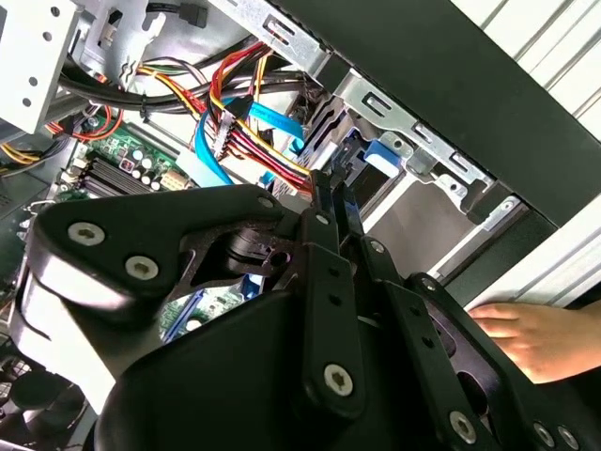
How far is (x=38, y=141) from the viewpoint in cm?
31.8

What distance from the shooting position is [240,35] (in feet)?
0.936

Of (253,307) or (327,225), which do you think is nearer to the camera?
(253,307)

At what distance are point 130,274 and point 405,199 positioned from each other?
0.262 meters

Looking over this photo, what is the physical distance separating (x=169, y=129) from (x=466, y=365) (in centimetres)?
29.2

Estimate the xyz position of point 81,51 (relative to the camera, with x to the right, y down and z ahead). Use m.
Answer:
(-0.142, -0.113, 0.240)

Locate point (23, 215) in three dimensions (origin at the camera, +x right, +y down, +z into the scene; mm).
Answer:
(-237, -7, 316)

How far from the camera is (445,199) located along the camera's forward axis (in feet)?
0.800

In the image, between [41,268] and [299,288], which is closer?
[41,268]

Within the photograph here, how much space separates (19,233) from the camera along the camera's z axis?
0.325 m

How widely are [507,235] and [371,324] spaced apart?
113 millimetres

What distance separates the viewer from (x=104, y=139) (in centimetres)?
31.1

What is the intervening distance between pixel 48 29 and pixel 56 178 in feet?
0.779

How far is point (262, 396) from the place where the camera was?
6.4 cm

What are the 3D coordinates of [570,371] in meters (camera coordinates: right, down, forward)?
(0.307, 0.167, 0.416)

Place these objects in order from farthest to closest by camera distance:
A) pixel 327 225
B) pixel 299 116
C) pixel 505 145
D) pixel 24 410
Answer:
pixel 24 410
pixel 299 116
pixel 505 145
pixel 327 225

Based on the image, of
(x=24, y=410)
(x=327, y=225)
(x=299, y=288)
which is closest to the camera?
(x=299, y=288)

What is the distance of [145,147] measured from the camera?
0.315 meters

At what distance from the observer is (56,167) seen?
335 mm

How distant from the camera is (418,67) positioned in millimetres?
138

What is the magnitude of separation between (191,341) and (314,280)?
31mm

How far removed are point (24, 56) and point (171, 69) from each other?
14.1cm
